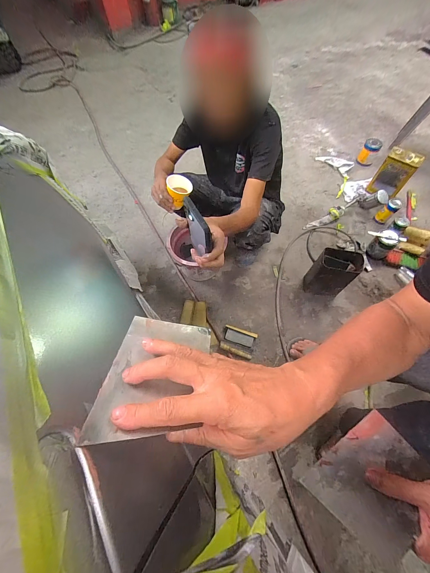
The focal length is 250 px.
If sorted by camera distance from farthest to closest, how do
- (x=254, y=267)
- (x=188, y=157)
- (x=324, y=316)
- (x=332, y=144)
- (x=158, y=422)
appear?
(x=332, y=144) → (x=188, y=157) → (x=254, y=267) → (x=324, y=316) → (x=158, y=422)

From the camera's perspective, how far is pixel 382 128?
5.820ft

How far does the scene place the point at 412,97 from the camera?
6.494ft

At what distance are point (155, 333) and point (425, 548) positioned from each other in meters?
0.342

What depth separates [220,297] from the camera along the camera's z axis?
121.8 cm

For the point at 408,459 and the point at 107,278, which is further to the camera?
the point at 107,278

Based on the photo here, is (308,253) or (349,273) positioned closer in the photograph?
(349,273)

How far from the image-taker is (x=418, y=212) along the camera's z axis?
1381mm

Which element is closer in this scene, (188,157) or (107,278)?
(107,278)

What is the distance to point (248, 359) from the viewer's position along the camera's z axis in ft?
3.495

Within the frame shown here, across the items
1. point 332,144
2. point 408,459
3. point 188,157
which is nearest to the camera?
point 408,459

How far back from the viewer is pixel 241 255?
4.163 ft

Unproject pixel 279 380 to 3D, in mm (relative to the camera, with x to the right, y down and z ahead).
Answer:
(60, 87, 229)

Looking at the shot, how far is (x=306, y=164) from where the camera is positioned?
1633mm

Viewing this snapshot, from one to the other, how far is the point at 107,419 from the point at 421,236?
1561mm

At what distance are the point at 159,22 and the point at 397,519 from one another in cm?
304.4

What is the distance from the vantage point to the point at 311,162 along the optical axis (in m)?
1.641

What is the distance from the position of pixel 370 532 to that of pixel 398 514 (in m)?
0.035

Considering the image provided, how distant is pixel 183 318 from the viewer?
1.127 m

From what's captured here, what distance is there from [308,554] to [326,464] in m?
0.847

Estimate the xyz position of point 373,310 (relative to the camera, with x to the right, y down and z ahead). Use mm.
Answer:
(207, 32, 321)

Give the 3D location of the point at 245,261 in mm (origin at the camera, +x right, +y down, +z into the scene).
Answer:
(159, -132, 1273)

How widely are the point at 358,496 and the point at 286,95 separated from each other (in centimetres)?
257.2
